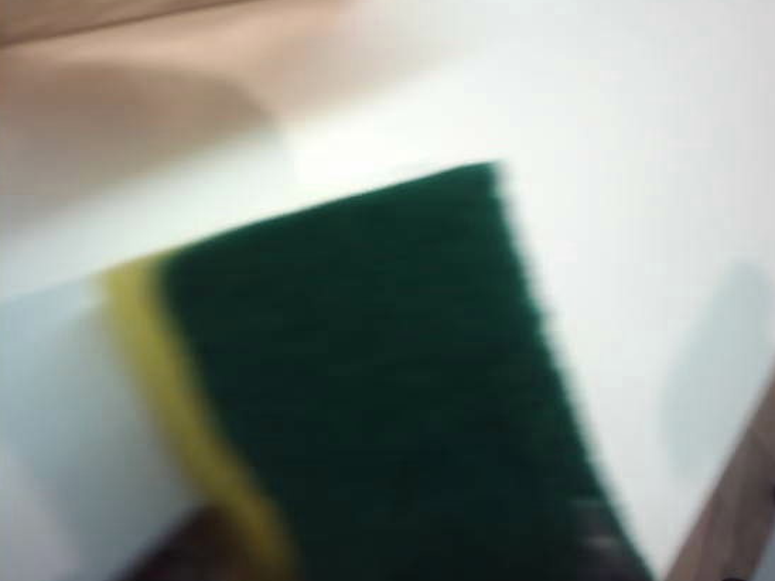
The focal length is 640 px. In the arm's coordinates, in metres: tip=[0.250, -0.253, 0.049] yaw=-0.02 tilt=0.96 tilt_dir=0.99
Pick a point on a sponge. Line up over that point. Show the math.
Sponge: at (385, 402)
Spot straight below the gripper: (390, 533)
Offset right in the picture ≈ -0.005 m
Offset up in the picture ≈ 0.018 m
Picture right, in the arm's axes = (cos(yaw), sin(yaw)) = (cos(-0.02), sin(-0.02)) = (1.000, -0.020)
Picture up, in the arm's axes = (-sin(yaw), cos(yaw)) = (0.020, 1.000)
Move = offset right · picture right + offset up · picture up = -0.005 · (1.000, -0.020) + 0.018 · (0.020, 1.000) = (-0.005, 0.018) m
New position = tip + move = (0.250, -0.253) + (-0.005, 0.018) = (0.245, -0.235) m
Length of the move = √((-0.005)² + 0.018²) = 0.019 m
Lined up to begin with (within 0.02 m)? 0.019 < 0.02, so yes
